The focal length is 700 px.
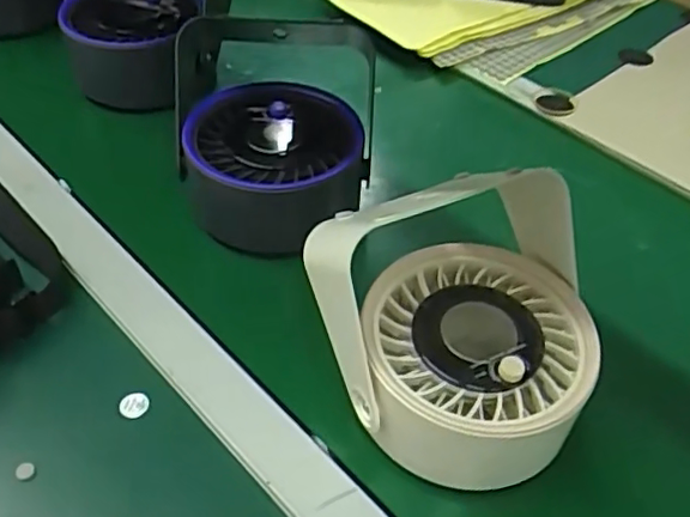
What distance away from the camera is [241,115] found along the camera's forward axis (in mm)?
567

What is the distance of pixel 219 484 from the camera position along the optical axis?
0.418 m

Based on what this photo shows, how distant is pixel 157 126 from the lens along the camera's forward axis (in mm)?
667

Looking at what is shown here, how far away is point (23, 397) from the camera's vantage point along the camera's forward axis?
453mm

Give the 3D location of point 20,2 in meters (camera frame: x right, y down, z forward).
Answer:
(-0.332, -0.262, 0.720)

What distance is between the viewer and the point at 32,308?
475mm

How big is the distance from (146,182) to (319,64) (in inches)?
7.98

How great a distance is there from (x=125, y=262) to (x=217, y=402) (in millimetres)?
146

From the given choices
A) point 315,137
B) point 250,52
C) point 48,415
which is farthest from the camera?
point 250,52

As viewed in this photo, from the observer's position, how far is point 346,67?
2.259ft

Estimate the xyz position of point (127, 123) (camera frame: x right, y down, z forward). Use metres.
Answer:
(-0.210, -0.130, 0.679)

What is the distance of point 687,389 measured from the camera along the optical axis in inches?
18.63

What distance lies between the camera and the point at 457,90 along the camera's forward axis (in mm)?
752

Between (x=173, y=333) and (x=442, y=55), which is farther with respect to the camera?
(x=442, y=55)

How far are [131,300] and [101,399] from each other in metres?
0.083

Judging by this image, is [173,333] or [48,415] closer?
[48,415]

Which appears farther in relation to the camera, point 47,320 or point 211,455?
point 47,320

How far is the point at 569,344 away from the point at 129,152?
1.494ft

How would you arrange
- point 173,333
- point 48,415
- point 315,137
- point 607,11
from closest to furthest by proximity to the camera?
1. point 48,415
2. point 173,333
3. point 315,137
4. point 607,11

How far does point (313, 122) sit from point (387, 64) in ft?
0.694

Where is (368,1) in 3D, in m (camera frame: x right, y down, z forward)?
(0.028, -0.312, 0.853)

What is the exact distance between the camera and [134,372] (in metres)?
0.471

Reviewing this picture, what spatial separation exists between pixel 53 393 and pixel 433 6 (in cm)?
64.6
